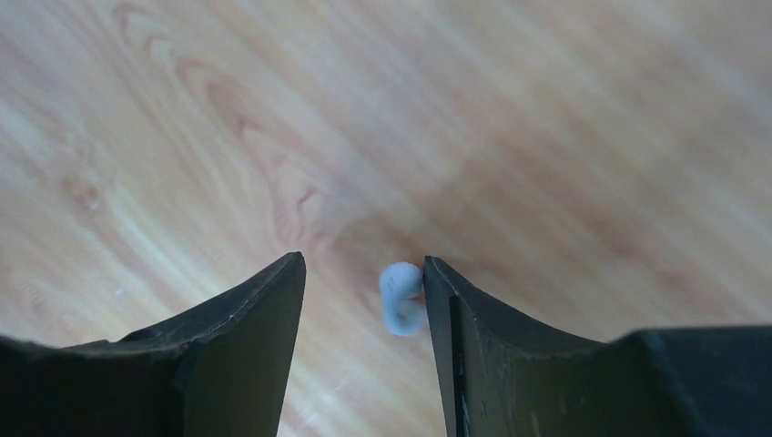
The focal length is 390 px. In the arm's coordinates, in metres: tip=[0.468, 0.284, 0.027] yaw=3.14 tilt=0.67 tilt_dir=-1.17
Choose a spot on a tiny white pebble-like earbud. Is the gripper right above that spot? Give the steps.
Tiny white pebble-like earbud: at (401, 282)
Going straight down, the gripper lands at: (375, 253)
Offset right in the picture ≈ 0.012 m
Offset up in the picture ≈ -0.009 m
Picture right, in the arm's axes = (cos(yaw), sin(yaw)) = (cos(3.14), sin(3.14)) = (-1.000, 0.002)
Picture up, in the arm's axes = (-sin(yaw), cos(yaw)) = (-0.002, -1.000)
Move = offset right × picture right + offset up × picture up = 0.012 × (-1.000, 0.002) + (-0.009) × (-0.002, -1.000) = (-0.012, 0.009) m
New position = tip + move = (0.468, 0.284) + (-0.012, 0.009) = (0.456, 0.293) m
Length of the move = √((-0.012)² + 0.009²) = 0.015 m
Lined up (within 0.02 m)? 0.015 < 0.02, so yes
